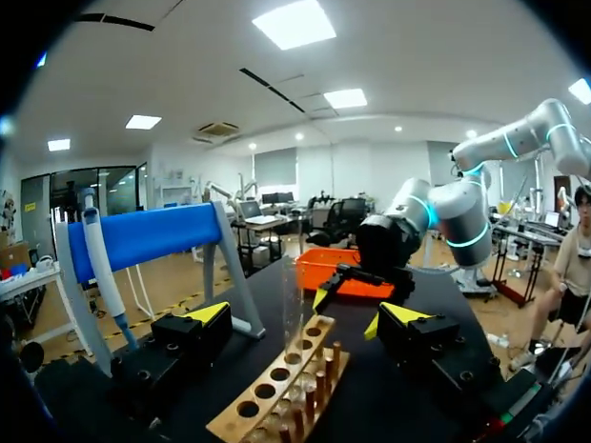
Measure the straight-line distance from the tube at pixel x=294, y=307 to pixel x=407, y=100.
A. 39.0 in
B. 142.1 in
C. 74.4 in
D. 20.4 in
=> B. 142.1 in
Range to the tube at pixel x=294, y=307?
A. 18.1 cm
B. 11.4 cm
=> A. 18.1 cm
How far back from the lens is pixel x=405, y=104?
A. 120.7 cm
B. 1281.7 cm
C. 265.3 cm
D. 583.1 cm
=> C. 265.3 cm
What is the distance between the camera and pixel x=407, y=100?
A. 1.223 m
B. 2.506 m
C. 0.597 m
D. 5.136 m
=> B. 2.506 m
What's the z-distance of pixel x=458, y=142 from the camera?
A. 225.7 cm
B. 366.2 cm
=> B. 366.2 cm
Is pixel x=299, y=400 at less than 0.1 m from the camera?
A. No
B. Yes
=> A. No
